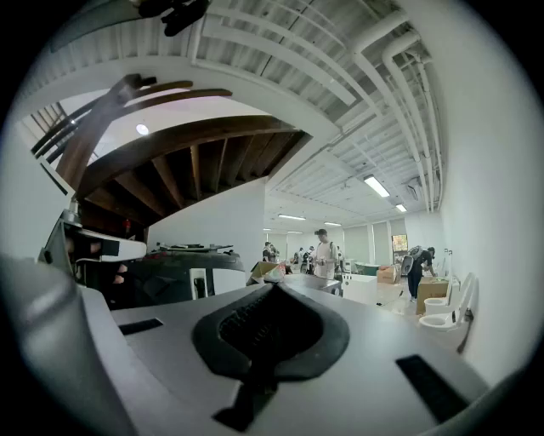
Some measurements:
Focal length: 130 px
Pixel (x=264, y=188) appears at a camera distance of 8.1 ft.
Pixel (x=230, y=218) sits 6.6 ft from the camera.
The camera depth at pixel (x=293, y=226) is 18.7 ft.
Looking through the camera, pixel (x=192, y=186) is about 4.5 ft away.
Weighing pixel (x=256, y=239) against pixel (x=348, y=291) for camera distance, the nearer is pixel (x=256, y=239).
Pixel (x=340, y=176) sits 8.3 ft from the camera.
